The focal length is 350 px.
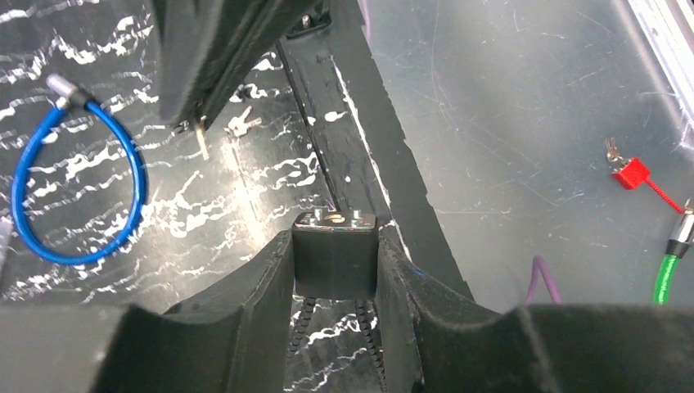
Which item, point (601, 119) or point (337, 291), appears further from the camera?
point (601, 119)

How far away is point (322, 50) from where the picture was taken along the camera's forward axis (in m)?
0.505

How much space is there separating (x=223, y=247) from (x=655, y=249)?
57.6 cm

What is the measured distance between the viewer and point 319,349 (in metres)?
0.447

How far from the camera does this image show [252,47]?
0.372ft

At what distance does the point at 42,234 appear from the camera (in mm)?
465

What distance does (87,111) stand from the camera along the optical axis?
0.488m

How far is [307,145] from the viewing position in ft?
1.584

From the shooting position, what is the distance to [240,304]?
75 millimetres

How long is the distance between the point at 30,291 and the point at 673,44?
3.118ft

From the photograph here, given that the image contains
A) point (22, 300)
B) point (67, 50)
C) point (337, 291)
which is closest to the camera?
point (337, 291)

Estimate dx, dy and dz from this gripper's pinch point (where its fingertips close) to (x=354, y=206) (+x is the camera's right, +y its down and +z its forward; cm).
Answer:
(2.1, -0.9, 32.5)

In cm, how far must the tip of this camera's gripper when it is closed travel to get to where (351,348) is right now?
34.4

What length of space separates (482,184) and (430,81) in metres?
0.161

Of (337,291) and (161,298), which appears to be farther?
(161,298)

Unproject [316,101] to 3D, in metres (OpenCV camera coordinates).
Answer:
(-0.034, -0.138, 0.495)

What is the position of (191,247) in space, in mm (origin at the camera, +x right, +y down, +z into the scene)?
(-195, 63, 464)

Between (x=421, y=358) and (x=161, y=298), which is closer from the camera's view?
(x=421, y=358)

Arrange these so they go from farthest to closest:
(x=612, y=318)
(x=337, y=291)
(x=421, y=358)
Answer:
(x=337, y=291), (x=421, y=358), (x=612, y=318)

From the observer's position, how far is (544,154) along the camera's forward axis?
48.4 cm

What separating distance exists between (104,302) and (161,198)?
5.95 inches

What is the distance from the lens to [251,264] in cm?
10.7

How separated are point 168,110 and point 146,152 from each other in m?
0.413

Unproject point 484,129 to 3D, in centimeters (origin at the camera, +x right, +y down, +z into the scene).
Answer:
(20.0, -9.7, 48.8)

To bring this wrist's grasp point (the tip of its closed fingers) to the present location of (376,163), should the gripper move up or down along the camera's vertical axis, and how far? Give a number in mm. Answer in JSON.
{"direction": "up", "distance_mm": 67}

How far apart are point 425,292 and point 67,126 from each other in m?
0.579

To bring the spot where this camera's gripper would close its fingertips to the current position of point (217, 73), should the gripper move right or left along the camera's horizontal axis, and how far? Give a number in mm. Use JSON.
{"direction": "left", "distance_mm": 38}
